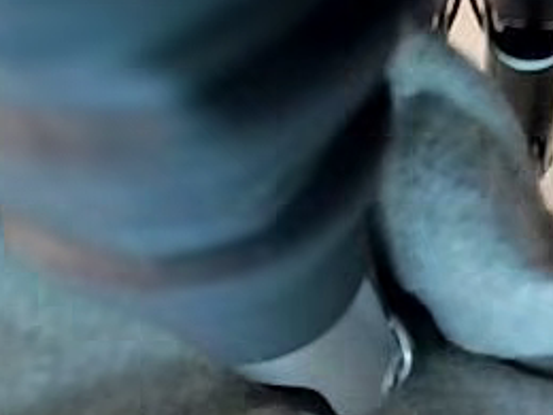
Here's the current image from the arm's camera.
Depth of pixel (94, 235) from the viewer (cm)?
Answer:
Maybe 5.8 cm.
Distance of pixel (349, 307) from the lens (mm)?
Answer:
I'd estimate 71 mm.
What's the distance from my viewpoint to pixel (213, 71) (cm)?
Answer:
Roughly 4.6 cm.
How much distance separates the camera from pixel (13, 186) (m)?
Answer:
Looks like 0.055 m.
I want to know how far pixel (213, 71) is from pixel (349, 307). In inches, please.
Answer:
Straight line: 1.3 in.
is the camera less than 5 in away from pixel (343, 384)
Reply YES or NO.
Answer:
YES.
